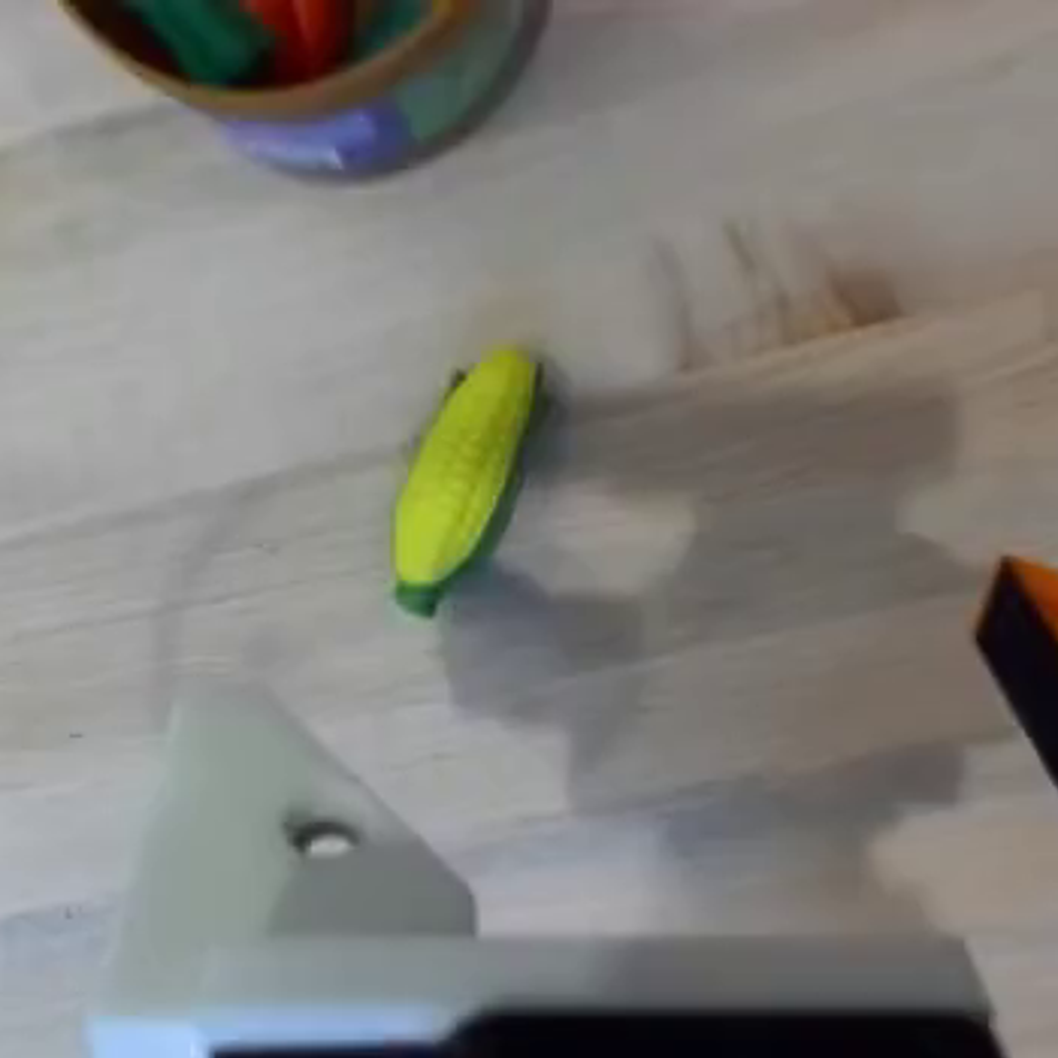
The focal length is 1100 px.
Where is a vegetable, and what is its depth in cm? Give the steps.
Location: (467, 479)
Edges: (416, 611), (507, 345)
Size in pixels = √((507 - 416)² + (611 - 345)²) = 281 px
True size ≈ 9.2 cm
Distance = focal length · true size / size in pixels = 1100 · 9.2 / 281 = 36.0 cm
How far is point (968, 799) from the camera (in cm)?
36.2
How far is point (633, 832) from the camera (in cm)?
38.0
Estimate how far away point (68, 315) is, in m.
0.40
